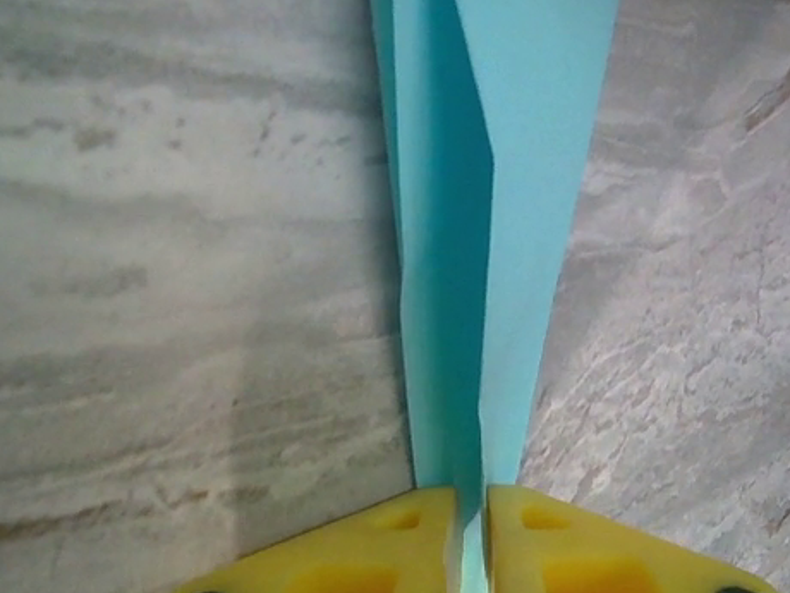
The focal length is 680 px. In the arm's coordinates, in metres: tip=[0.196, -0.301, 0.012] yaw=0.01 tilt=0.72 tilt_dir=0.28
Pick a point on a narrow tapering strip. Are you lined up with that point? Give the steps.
Narrow tapering strip: pixel (524, 62)
Where the gripper would land if it went straight down: (454, 515)
Gap right in the picture ≈ 0.009 m
Gap up in the picture ≈ 0.061 m
Picture right, in the arm's axes = (cos(yaw), sin(yaw)) = (cos(0.01), sin(0.01)) = (1.000, 0.010)
Picture up, in the arm's axes = (-sin(yaw), cos(yaw)) = (-0.010, 1.000)
Move = gap right * picture right + gap up * picture up = 0.009 * (1.000, 0.010) + 0.061 * (-0.010, 1.000) = (0.008, 0.061) m
Target = tip + move = (0.196, -0.301) + (0.008, 0.061) = (0.204, -0.240) m
Length of the move = sqrt(0.008^2 + 0.061^2) = 0.062 m
Lined up (within 0.02 m)? 0.062 >= 0.02, so no
